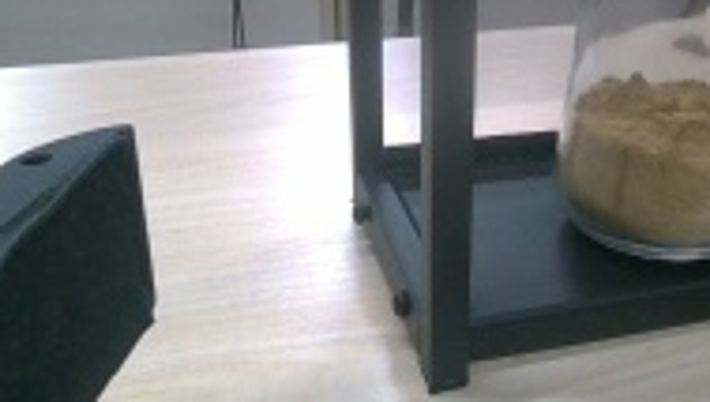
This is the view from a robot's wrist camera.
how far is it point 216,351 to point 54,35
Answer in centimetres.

Roughly 146.4 cm.

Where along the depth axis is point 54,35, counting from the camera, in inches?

It's about 62.6 in away.

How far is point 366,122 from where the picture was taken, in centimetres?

I'd estimate 34.5 cm.

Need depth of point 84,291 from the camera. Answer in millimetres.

Looks like 85 mm.

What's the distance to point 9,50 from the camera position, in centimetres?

That's 158.3 cm.

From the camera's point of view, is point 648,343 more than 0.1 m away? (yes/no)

Yes

